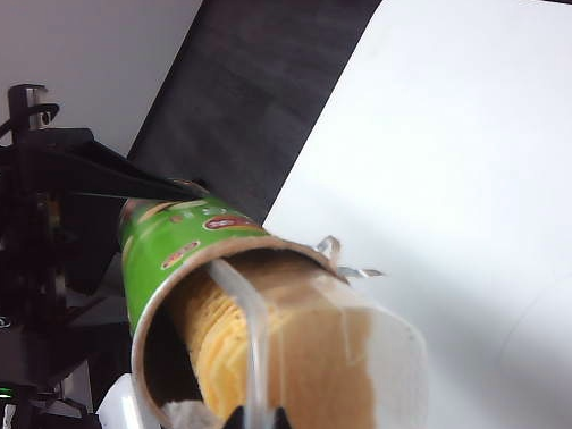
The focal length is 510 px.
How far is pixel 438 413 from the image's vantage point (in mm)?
360

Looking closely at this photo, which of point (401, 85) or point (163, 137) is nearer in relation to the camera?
point (401, 85)

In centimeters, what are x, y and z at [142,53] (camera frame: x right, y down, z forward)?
(-84.2, -94.5, 308.4)

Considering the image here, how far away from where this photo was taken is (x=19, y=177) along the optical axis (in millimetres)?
260

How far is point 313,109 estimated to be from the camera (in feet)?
6.620

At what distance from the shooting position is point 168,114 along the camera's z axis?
333.0cm

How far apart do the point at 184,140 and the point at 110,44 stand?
67.1cm

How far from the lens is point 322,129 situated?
60.4 centimetres

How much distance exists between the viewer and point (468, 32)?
471mm

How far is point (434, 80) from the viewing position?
48.4cm

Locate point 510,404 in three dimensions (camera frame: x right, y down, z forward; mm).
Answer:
(142, 121, 324)

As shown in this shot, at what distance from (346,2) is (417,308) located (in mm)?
1938

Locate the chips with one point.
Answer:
(278, 363)

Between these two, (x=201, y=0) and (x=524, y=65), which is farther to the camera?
(x=201, y=0)

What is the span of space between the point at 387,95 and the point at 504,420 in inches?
12.92

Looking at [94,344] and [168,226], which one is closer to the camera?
[168,226]

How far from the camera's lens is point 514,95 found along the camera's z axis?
1.328 feet

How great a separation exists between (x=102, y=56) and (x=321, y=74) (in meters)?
1.521
